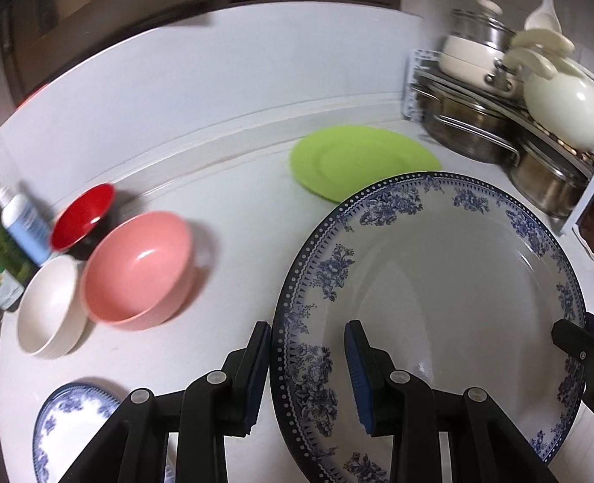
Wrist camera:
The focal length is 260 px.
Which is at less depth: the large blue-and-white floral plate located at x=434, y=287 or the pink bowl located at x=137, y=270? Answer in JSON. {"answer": "large blue-and-white floral plate"}
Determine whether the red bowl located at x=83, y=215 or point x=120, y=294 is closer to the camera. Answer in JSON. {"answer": "point x=120, y=294"}
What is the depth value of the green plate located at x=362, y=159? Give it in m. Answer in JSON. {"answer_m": 0.333}
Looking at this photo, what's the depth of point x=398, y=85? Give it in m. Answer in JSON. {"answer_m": 0.397}
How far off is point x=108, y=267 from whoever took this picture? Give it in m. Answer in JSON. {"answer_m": 0.203}
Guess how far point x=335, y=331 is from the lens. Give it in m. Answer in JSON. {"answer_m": 0.109}
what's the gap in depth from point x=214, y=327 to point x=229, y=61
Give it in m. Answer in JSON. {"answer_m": 0.082}
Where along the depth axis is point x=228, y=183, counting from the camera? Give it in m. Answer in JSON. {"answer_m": 0.320}
